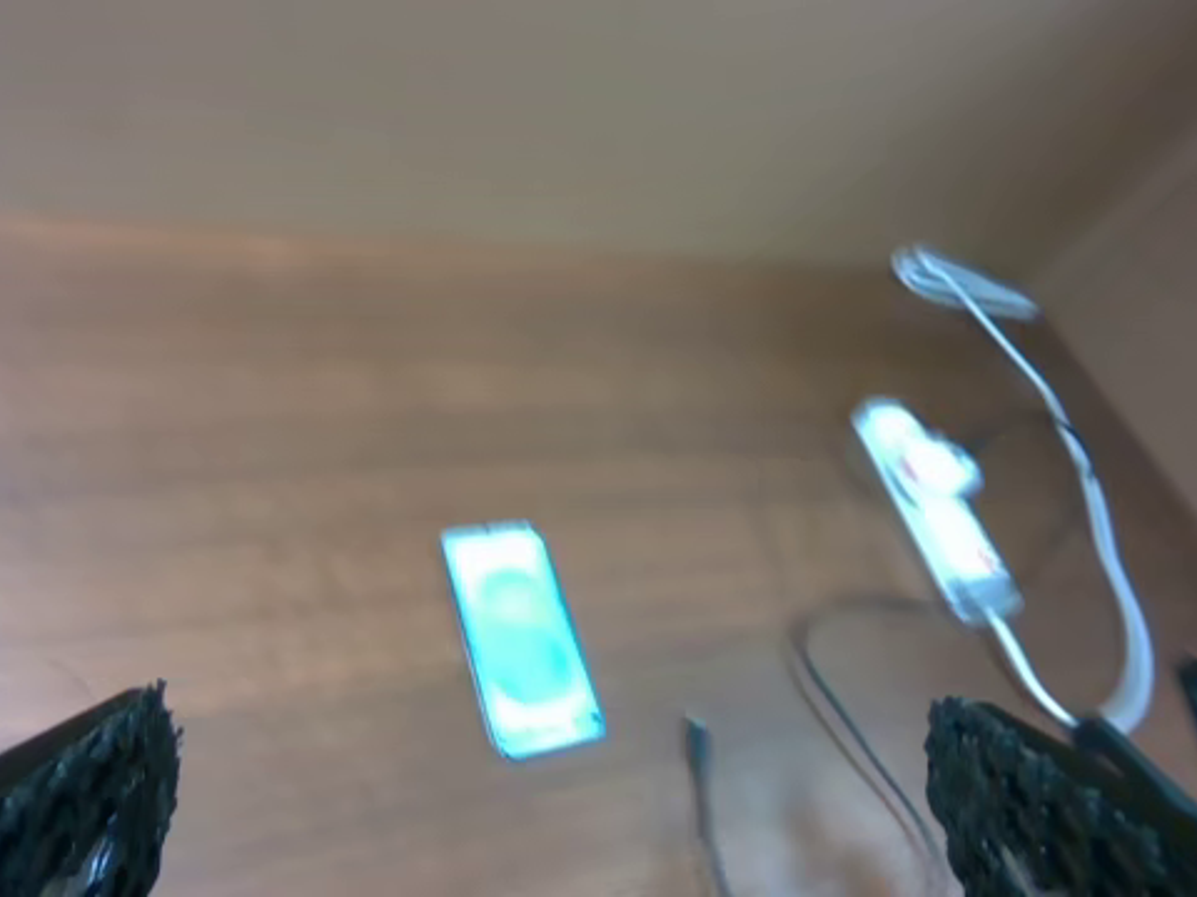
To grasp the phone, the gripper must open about 7.2 centimeters.
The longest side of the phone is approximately 15.5 centimeters.
